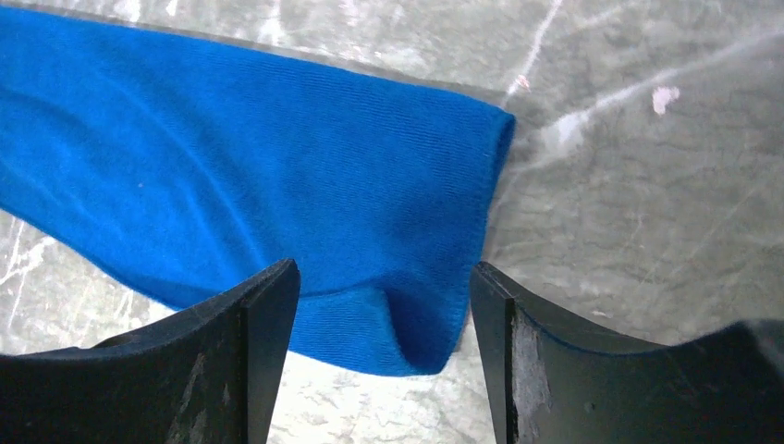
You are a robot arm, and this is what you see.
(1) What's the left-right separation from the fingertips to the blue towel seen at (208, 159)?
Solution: Should be 9.6 centimeters left.
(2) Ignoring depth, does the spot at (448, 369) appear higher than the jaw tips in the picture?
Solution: No.
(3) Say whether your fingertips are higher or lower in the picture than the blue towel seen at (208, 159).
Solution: In the picture, the fingertips appear lower than the blue towel seen at (208, 159).
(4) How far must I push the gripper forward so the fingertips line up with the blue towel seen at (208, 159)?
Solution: 7.9 centimeters ahead.
